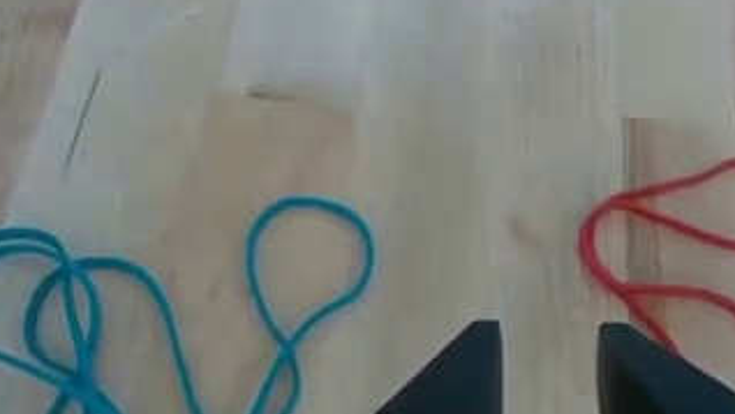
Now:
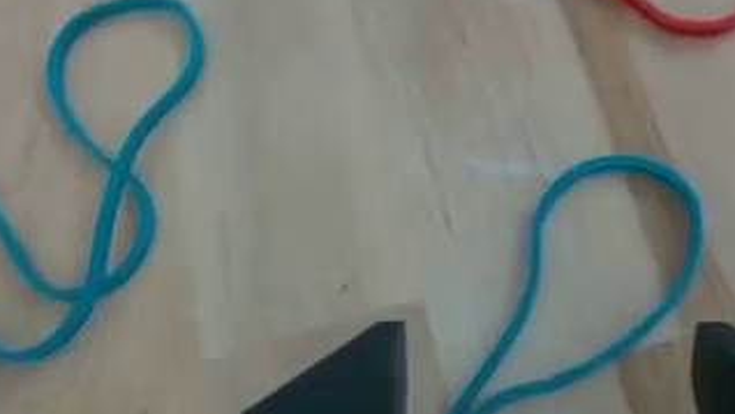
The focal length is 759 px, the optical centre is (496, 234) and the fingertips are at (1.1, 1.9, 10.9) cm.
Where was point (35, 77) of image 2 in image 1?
[235, 234]
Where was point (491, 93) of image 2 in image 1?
[565, 394]
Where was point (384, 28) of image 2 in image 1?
[506, 311]
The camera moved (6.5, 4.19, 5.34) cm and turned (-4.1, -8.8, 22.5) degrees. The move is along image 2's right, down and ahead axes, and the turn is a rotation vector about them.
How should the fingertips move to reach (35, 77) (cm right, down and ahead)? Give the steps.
Same point in image 1: (235, 234)
Lens distortion: small
Corrected for the turn = (235, 234) rotated by (4.1, 8.8, -22.5) degrees = (366, 256)
Parallax in x = 366 - 35 = 331 px
Pixels from centre = 366 - 496 = -130 px
Depth = (focal length · move right - pixels from centre · move ahead) / parallax = (759 · 6.5 - (-130) · 5.34) / 331 = (4933.5 - (-694.2)) / 331 = 5627.7 / 331 = 17.0 cm
Right of the camera = (x - centre x) · depth / focal length = (35 - 496) · 17.0 / 759 = -10.3 cm
Down from the camera = (y - centre y) · depth / focal length = (77 - 234) · 17.0 / 759 = -3.5 cm
From the fingertips = (right, down, depth) - fingertips = (-10.3, -3.5, 17.0) - (1.1, 1.9, 10.9) = (-11.4, -5.4, 6.1) cm
Between the fingers? no
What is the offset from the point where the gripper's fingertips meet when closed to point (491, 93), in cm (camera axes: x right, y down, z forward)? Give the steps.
Same point in image 1: (565, 394)
Lens distortion: small
Corrected for the turn = (565, 394) rotated by (4.1, 8.8, -22.5) degrees = (728, 281)
Parallax in x = 728 - 491 = 237 px
Pixels from centre = 728 - 496 = 232 px
Depth = (focal length · move right - pixels from centre · move ahead) / parallax = (759 · 6.5 - 232 · 5.34) / 237 = (4933.5 - 1238.88) / 237 = 3694.62 / 237 = 15.6 cm
Right of the camera = (x - centre x) · depth / focal length = (491 - 496) · 15.6 / 759 = -0.1 cm
Down from the camera = (y - centre y) · depth / focal length = (93 - 234) · 15.6 / 759 = -2.9 cm
From the fingertips = (right, down, depth) - fingertips = (-0.1, -2.9, 15.6) - (1.1, 1.9, 10.9) = (-1.2, -4.8, 4.7) cm
Between the fingers? no
